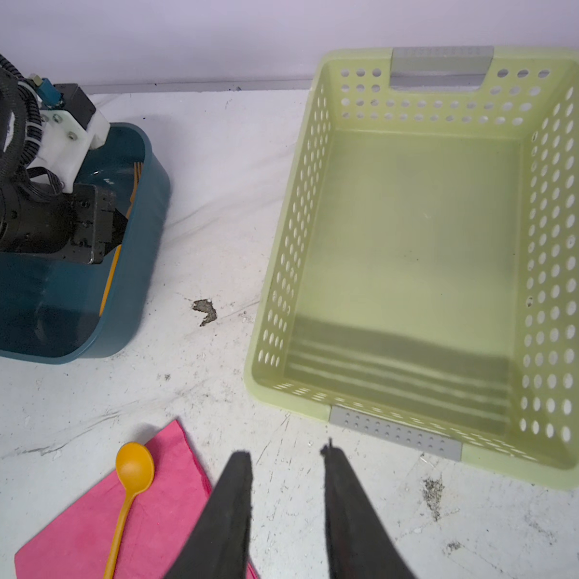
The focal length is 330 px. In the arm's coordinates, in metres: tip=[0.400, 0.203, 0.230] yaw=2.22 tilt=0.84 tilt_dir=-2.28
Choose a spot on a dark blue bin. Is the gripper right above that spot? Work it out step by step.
Dark blue bin: pixel (35, 320)
Where the gripper would land: (333, 426)
Offset right in the picture ≈ -0.336 m
Offset up in the picture ≈ 0.105 m
Picture right, in the arm's axes = (cos(yaw), sin(yaw)) = (cos(2.22), sin(2.22)) = (-0.605, 0.797)
Picture up, in the arm's axes = (-sin(yaw), cos(yaw)) = (-0.797, -0.605)
Move = offset right × picture right + offset up × picture up = -0.336 × (-0.605, 0.797) + 0.105 × (-0.797, -0.605) = (0.120, -0.331) m
Target = tip + move = (0.400, 0.203) + (0.120, -0.331) = (0.520, -0.128) m
Length of the move = √(0.120² + (-0.331)²) = 0.352 m
Lined up (within 0.02 m)? 0.352 ≥ 0.02, so no
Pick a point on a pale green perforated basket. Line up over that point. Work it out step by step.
Pale green perforated basket: pixel (428, 304)
Where the gripper would land: (333, 426)
Offset right in the picture ≈ 0.092 m
Offset up in the picture ≈ 0.097 m
Picture right, in the arm's axes = (cos(yaw), sin(yaw)) = (cos(2.22), sin(2.22)) = (-0.605, 0.797)
Picture up, in the arm's axes = (-sin(yaw), cos(yaw)) = (-0.797, -0.605)
Move = offset right × picture right + offset up × picture up = 0.092 × (-0.605, 0.797) + 0.097 × (-0.797, -0.605) = (-0.133, 0.015) m
Target = tip + move = (0.400, 0.203) + (-0.133, 0.015) = (0.267, 0.218) m
Length of the move = √((-0.133)² + 0.015²) = 0.134 m
Lined up before moving (within 0.02 m)? 0.134 ≥ 0.02, so no
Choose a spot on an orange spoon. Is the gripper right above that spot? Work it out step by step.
Orange spoon: pixel (132, 461)
Where the gripper would land: (333, 426)
Offset right in the picture ≈ -0.185 m
Offset up in the picture ≈ -0.028 m
Picture right, in the arm's axes = (cos(yaw), sin(yaw)) = (cos(2.22), sin(2.22)) = (-0.605, 0.797)
Picture up, in the arm's axes = (-sin(yaw), cos(yaw)) = (-0.797, -0.605)
Move = offset right × picture right + offset up × picture up = -0.185 × (-0.605, 0.797) + (-0.028) × (-0.797, -0.605) = (0.134, -0.131) m
Target = tip + move = (0.400, 0.203) + (0.134, -0.131) = (0.534, 0.072) m
Length of the move = √(0.134² + (-0.131)²) = 0.187 m
Lined up (within 0.02 m)? 0.187 ≥ 0.02, so no
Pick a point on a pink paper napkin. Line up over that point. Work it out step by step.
Pink paper napkin: pixel (68, 551)
Where the gripper would land: (333, 426)
Offset right in the picture ≈ -0.250 m
Offset up in the picture ≈ -0.101 m
Picture right, in the arm's axes = (cos(yaw), sin(yaw)) = (cos(2.22), sin(2.22)) = (-0.605, 0.797)
Picture up, in the arm's axes = (-sin(yaw), cos(yaw)) = (-0.797, -0.605)
Move = offset right × picture right + offset up × picture up = -0.250 × (-0.605, 0.797) + (-0.101) × (-0.797, -0.605) = (0.232, -0.138) m
Target = tip + move = (0.400, 0.203) + (0.232, -0.138) = (0.632, 0.065) m
Length of the move = √(0.232² + (-0.138)²) = 0.270 m
Lined up before moving (within 0.02 m)? 0.270 ≥ 0.02, so no
